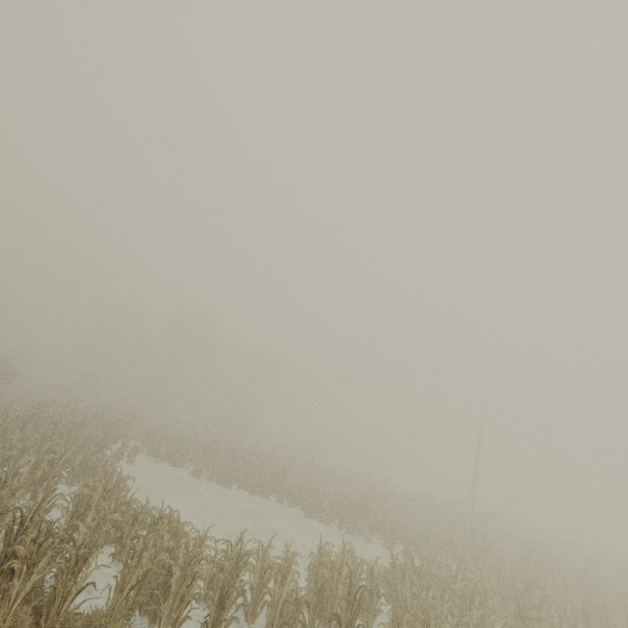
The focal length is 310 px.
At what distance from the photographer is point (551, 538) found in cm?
2805

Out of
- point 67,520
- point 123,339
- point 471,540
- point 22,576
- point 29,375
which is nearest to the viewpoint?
point 22,576

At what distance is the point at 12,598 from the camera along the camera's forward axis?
545 centimetres

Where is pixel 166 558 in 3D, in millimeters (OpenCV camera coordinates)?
(-3456, 5729, 7348)

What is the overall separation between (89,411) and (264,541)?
51.3 feet

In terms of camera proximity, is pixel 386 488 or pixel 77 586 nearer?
pixel 77 586

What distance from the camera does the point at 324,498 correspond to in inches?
739

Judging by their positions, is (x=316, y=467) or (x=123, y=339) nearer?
(x=316, y=467)

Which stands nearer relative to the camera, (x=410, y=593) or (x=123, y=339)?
(x=410, y=593)

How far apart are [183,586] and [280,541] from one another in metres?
9.25

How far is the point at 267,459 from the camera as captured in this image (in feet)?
74.8

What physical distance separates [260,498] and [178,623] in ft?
47.1

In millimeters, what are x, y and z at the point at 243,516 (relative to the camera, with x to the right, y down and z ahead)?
(-3729, 10769, 16688)

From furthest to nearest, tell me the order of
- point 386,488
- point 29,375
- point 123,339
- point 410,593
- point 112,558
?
1. point 123,339
2. point 29,375
3. point 386,488
4. point 410,593
5. point 112,558

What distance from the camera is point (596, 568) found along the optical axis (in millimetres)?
26359

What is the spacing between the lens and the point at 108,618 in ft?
19.8

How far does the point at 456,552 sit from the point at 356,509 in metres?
6.23
